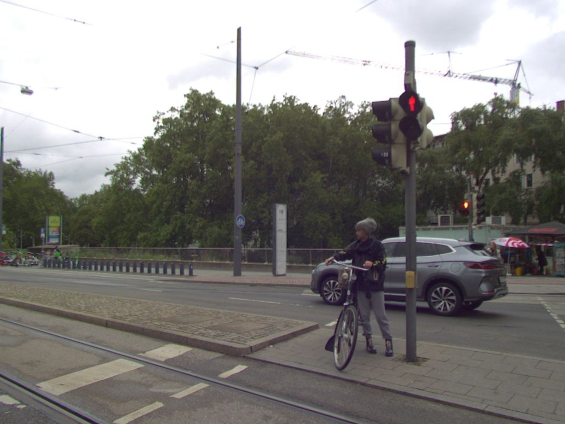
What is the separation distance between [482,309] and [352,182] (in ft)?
204

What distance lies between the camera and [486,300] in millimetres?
9302

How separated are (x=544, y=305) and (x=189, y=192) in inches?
2030

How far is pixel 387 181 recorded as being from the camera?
68.7m

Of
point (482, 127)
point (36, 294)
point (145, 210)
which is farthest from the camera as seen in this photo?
point (145, 210)

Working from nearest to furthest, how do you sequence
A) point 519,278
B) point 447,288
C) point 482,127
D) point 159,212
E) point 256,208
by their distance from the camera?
point 519,278, point 447,288, point 482,127, point 256,208, point 159,212

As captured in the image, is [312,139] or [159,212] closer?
[312,139]

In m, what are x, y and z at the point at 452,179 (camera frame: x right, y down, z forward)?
(17.86, -3.30, 49.29)

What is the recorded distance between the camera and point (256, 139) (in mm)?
58138

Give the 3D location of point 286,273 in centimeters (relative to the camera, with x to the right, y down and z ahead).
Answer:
(20, 286, 2191)

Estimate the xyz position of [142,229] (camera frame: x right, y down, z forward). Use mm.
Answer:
(-23186, 2807, 75037)

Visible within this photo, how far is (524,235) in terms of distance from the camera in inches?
1134

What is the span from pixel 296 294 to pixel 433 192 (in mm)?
39948

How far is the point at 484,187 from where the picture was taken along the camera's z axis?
53.0 meters

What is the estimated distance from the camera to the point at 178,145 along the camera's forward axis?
66445mm

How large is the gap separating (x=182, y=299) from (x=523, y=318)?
24.9 feet

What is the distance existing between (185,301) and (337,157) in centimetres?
4728

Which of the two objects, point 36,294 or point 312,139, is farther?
point 312,139

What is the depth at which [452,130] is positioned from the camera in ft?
176

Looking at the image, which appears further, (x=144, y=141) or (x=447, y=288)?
(x=144, y=141)

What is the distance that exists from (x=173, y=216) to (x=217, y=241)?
15969 mm

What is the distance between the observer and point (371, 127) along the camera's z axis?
18.7 ft

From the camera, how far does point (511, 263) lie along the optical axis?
30.1ft
